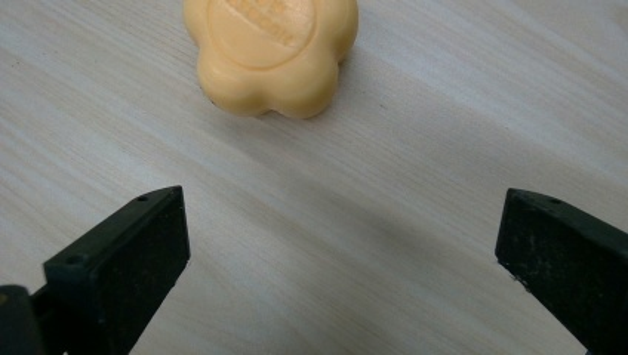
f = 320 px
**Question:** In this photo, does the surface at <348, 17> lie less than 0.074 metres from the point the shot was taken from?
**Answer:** No

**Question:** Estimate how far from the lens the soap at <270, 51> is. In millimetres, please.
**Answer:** Approx. 107 millimetres

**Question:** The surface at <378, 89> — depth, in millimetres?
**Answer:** Approx. 140 millimetres

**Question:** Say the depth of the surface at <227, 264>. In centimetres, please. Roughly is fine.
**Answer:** Approx. 14 centimetres

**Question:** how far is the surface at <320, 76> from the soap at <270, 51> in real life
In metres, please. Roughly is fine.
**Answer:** Approx. 0.02 metres

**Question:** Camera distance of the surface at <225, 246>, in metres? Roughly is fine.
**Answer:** Approx. 0.14 metres

